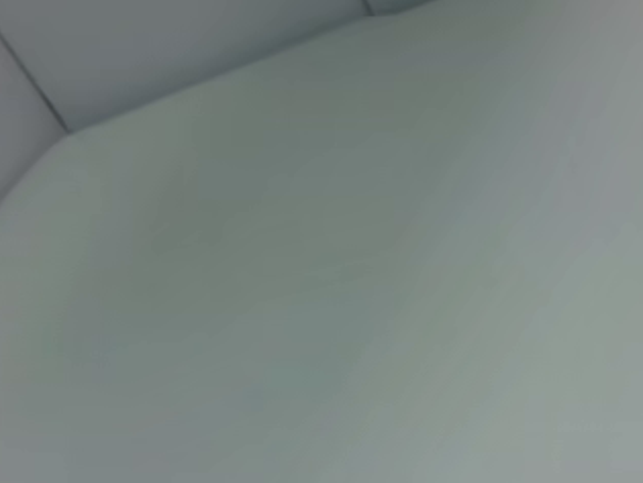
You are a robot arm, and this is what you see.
> Please determine whether pixel column 162, row 139 is closer to the camera than pixel column 497, row 72.
No
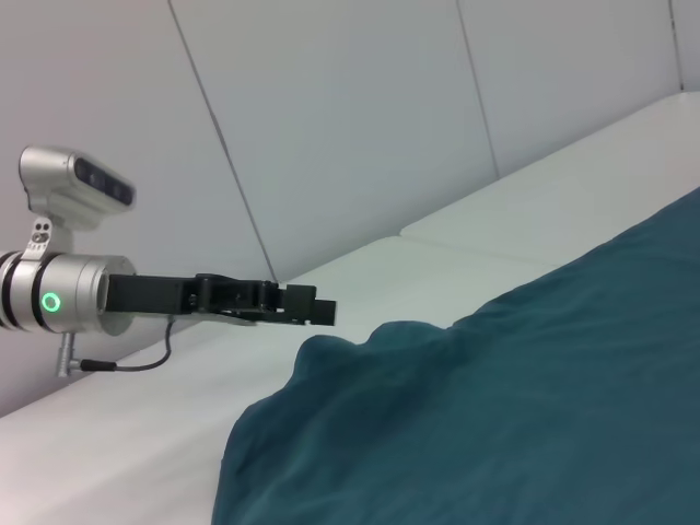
> Please determine whether pixel column 426, row 228 is closer to the camera than pixel column 505, row 482.
No
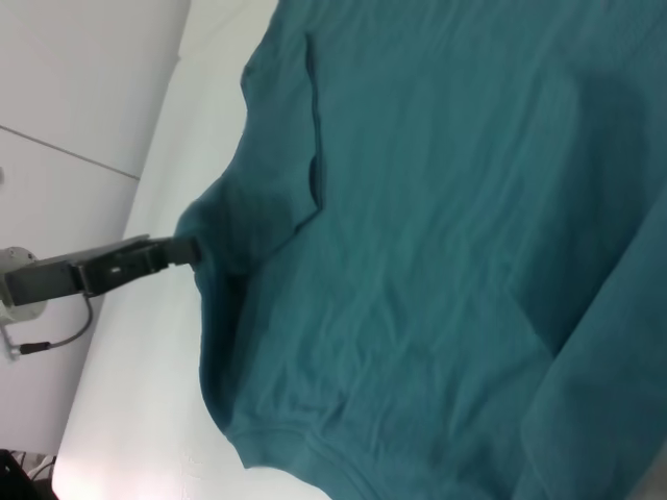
> Please determine whether pixel column 634, row 220 is closer to the camera than pixel column 455, row 96.
Yes
